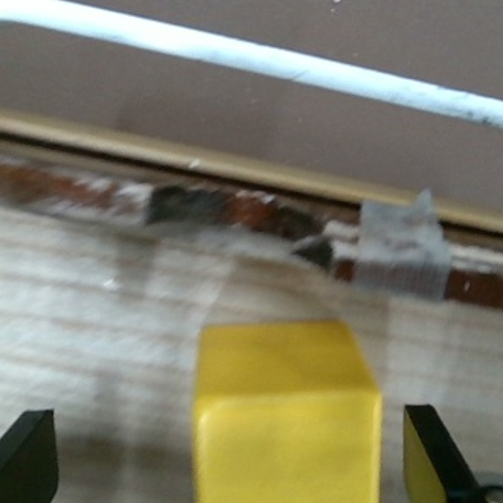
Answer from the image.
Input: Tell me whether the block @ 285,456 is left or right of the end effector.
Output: Right.
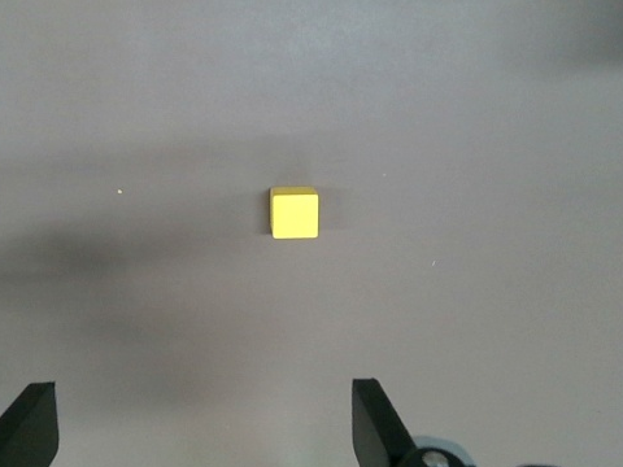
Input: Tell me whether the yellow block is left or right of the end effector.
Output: Right.
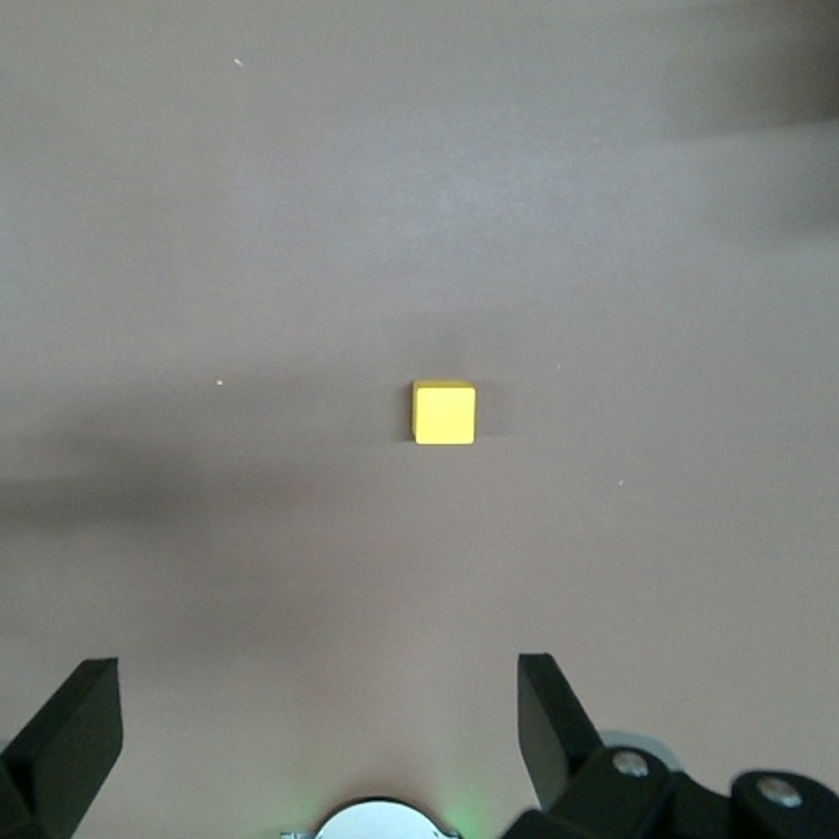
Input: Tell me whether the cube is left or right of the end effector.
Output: Right.
